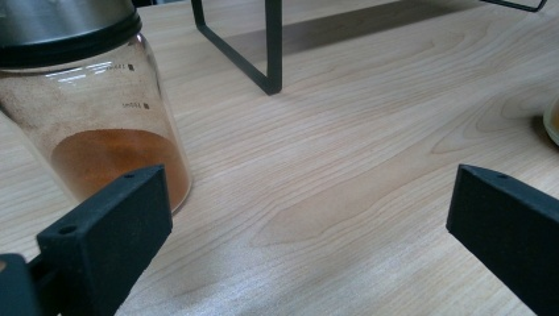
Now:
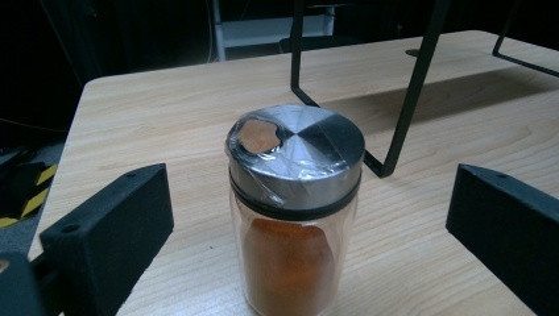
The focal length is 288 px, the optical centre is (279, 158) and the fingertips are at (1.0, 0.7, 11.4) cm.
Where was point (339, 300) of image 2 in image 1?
[191, 206]
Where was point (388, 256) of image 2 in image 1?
[256, 161]
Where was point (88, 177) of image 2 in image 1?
out of view
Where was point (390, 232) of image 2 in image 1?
[266, 140]
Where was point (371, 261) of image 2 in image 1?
[236, 167]
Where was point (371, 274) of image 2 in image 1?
[233, 179]
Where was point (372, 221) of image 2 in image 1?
[248, 133]
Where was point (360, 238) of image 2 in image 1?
[230, 149]
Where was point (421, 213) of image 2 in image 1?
[303, 121]
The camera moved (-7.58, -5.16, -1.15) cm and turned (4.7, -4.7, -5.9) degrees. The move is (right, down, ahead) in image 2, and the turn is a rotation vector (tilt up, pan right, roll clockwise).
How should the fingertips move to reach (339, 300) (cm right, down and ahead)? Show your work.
Match in image 1: (191, 206)
Lens distortion: small
With the camera's turn undone = (191, 206) rotated by (-4.7, 4.7, 5.9) degrees = (209, 221)
Disparity in x = 209 - 339 = -130 px
Pixels from centre = 209 - 279 = -70 px
Depth = (focal length * move right - pixels from centre * move ahead) / disparity = (288 * (-7.58) - (-70) * (-1.15)) / (-130) = (-2183.04 - 80.5) / (-130) = -2263.54 / (-130) = 17.4 cm
Right of the camera = (x - centre x) * depth / focal length = (339 - 279) * 17.4 / 288 = 3.6 cm
Down from the camera = (y - centre y) * depth / focal length = (300 - 158) * 17.4 / 288 = 8.6 cm
From the fingertips = (right, down, depth) - fingertips = (3.6, 8.6, 17.4) - (1.0, 0.7, 11.4) = (2.6, 7.9, 6.0) cm
Between the fingers? no
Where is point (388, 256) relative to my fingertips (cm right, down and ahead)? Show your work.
Match in image 1: (256, 161)
Lens distortion: small
With the camera's turn undone = (256, 161) rotated by (-4.7, 4.7, 5.9) degrees = (278, 183)
Disparity in x = 278 - 388 = -110 px
Pixels from centre = 278 - 279 = -1 px
Depth = (focal length * move right - pixels from centre * move ahead) / disparity = (288 * (-7.58) - (-1) * (-1.15)) / (-110) = (-2183.04 - 1.15) / (-110) = -2184.19 / (-110) = 19.9 cm
Right of the camera = (x - centre x) * depth / focal length = (388 - 279) * 19.9 / 288 = 7.5 cm
Down from the camera = (y - centre y) * depth / focal length = (256 - 158) * 19.9 / 288 = 6.8 cm
From the fingertips = (right, down, depth) - fingertips = (7.5, 6.8, 19.9) - (1.0, 0.7, 11.4) = (6.5, 6.1, 8.5) cm
Between the fingers? no
